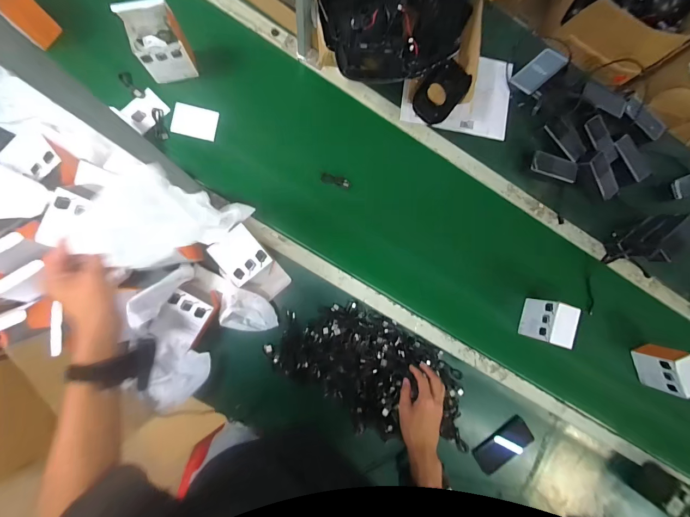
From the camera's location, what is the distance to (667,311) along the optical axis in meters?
0.93

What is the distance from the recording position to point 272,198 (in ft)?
2.64

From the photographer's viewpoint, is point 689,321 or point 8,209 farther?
point 689,321

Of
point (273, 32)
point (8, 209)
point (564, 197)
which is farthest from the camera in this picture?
point (564, 197)

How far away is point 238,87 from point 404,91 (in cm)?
41.3

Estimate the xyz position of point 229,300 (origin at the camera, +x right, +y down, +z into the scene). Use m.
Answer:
(-0.259, 0.095, 0.710)

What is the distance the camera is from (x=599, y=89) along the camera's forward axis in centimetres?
86.4

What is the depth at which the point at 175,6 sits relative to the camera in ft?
2.47

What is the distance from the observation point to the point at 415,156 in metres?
0.84

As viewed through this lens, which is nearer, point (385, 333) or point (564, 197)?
point (385, 333)

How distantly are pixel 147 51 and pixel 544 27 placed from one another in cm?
178.6

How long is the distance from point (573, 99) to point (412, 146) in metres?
0.41

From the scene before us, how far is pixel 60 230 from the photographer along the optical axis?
0.56m

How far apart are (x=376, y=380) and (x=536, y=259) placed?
55.8cm

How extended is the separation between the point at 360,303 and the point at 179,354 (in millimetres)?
424

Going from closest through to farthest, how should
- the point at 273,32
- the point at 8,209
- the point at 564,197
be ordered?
the point at 8,209
the point at 273,32
the point at 564,197

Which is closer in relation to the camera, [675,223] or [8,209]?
[8,209]

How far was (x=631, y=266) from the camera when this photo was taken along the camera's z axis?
88.5 centimetres

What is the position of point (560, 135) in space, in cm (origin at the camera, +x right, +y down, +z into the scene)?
(56.6, -32.4, 83.3)

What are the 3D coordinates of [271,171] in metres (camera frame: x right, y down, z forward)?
(-0.184, -0.219, 0.796)

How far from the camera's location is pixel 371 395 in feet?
2.48

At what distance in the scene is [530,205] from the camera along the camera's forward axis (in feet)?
2.80

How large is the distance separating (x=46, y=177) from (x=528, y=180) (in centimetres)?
107.8
